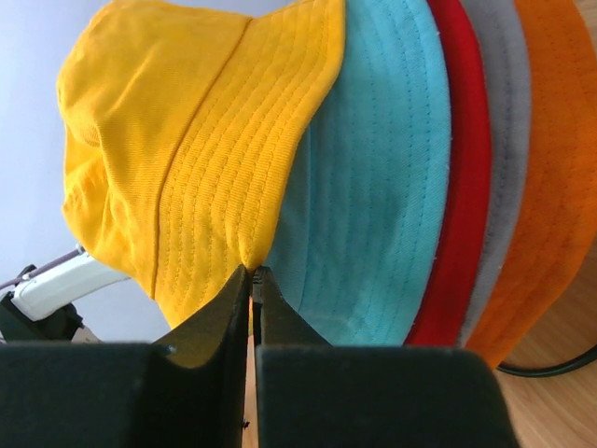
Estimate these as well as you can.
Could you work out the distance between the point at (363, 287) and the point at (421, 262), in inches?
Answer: 1.1in.
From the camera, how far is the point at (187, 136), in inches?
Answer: 6.1in.
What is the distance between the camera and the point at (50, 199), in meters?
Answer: 0.842m.
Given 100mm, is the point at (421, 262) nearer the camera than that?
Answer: No.
